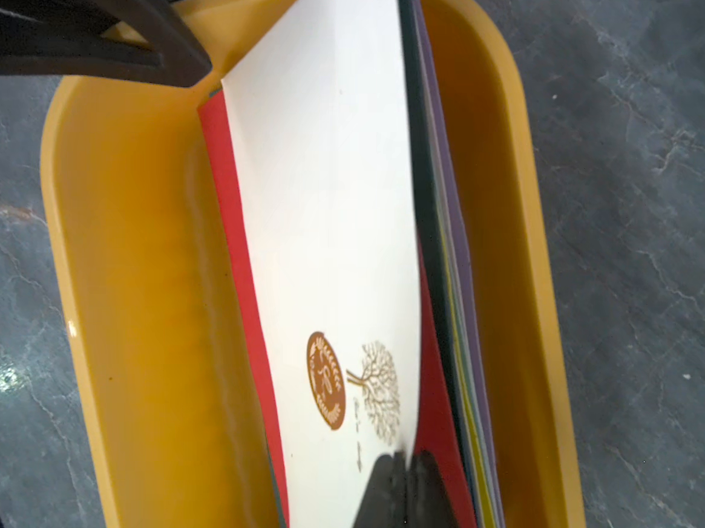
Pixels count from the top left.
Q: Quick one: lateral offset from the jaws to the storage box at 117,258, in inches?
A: Estimate: 4.6 in left.
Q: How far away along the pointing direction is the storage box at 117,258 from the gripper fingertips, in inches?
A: That'd be 3.2 in.
